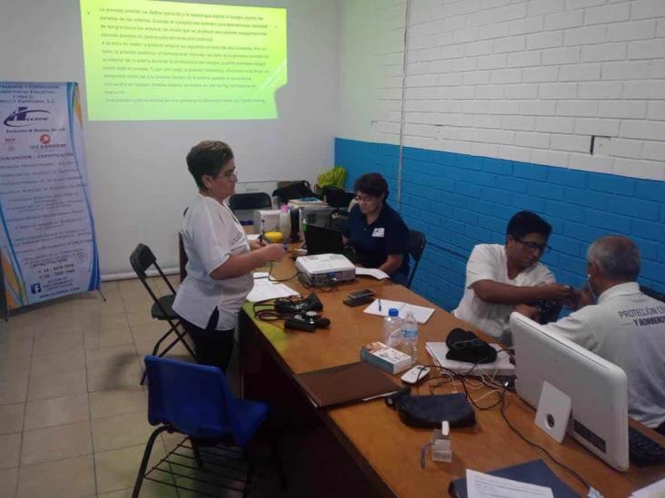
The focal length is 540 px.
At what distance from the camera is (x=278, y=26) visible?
17.7 feet

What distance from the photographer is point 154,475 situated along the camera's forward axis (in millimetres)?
2531

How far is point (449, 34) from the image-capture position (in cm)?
399

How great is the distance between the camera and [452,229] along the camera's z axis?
4.11 metres

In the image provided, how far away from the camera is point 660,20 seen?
2496 millimetres

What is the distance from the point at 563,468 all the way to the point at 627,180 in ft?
5.90

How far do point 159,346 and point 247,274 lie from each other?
162cm

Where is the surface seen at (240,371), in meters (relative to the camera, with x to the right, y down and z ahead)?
(-0.49, 0.66, 2.91)

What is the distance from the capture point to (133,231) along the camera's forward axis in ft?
17.3

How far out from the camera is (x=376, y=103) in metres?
5.08

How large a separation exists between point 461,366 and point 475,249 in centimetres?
81

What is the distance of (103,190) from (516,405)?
4442 millimetres

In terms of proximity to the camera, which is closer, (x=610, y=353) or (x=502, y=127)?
(x=610, y=353)

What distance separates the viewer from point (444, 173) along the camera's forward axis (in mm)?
4168

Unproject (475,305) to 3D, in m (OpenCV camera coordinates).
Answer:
(0.69, 0.27, 2.61)

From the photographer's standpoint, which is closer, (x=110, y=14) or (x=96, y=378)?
(x=96, y=378)

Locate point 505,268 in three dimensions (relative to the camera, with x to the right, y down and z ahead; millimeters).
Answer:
(816, 90, 2559)

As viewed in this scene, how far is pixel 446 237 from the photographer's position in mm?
4191

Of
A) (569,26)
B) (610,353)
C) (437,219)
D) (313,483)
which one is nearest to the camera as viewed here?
(610,353)

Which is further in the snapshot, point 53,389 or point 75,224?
point 75,224

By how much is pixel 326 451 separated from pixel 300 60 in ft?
13.6

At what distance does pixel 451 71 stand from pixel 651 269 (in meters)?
2.07

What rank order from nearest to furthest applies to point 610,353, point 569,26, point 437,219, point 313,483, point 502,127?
point 610,353 < point 313,483 < point 569,26 < point 502,127 < point 437,219
